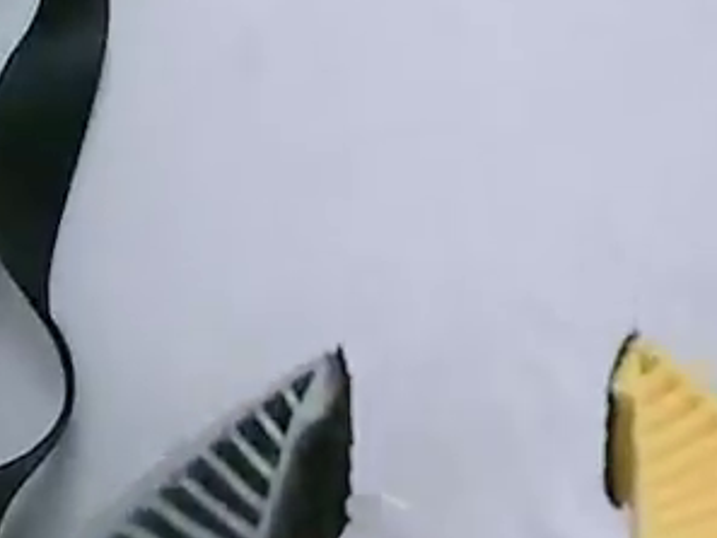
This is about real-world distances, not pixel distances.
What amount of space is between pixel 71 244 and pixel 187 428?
0.358 feet

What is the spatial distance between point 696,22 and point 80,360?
0.249 metres

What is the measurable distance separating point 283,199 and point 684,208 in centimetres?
14.8

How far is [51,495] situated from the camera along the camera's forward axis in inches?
15.34

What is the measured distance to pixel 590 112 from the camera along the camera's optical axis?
0.344 meters

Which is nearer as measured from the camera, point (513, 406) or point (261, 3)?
point (513, 406)

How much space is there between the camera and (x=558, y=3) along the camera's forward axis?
1.214ft

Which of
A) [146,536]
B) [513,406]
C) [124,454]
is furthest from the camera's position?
[124,454]

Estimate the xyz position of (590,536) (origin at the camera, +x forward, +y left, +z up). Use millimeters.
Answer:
(290, -61, -70)

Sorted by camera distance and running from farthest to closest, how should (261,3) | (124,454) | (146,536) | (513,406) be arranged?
(261,3)
(124,454)
(513,406)
(146,536)

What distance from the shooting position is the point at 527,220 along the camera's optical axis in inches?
13.38

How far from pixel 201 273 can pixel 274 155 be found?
51mm

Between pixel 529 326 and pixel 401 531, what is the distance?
7.0 cm

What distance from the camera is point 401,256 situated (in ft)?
1.176

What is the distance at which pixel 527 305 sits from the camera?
327mm

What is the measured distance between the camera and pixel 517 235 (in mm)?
339

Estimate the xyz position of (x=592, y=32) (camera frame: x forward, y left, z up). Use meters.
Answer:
(0.357, -0.078, 0.079)

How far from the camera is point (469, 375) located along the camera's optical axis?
0.327m

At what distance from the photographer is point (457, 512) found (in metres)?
0.311

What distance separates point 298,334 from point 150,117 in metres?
0.137

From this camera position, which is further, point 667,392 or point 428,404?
point 428,404

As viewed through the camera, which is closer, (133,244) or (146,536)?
(146,536)

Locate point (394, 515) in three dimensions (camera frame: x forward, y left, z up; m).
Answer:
(0.321, -0.011, -0.071)
